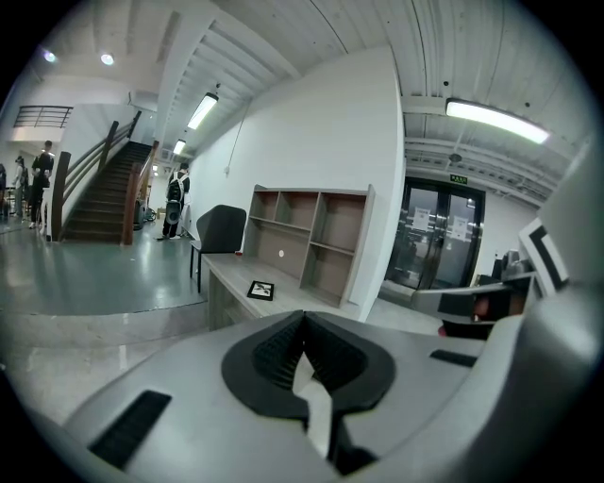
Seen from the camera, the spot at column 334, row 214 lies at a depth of 82.1 centimetres.
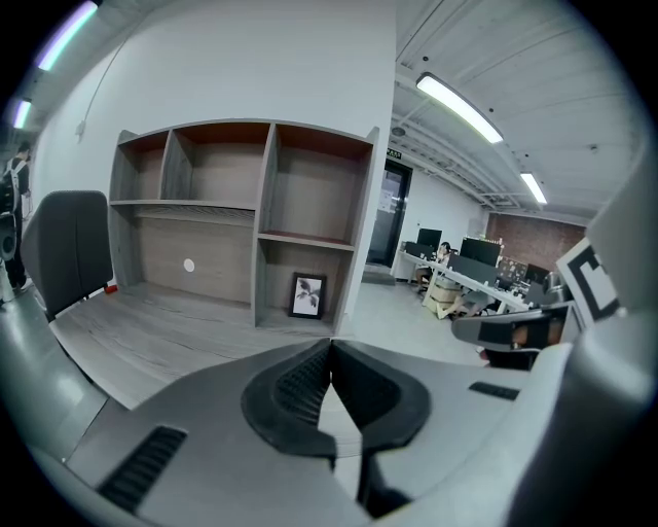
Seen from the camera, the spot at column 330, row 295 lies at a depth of 57.1 centimetres.
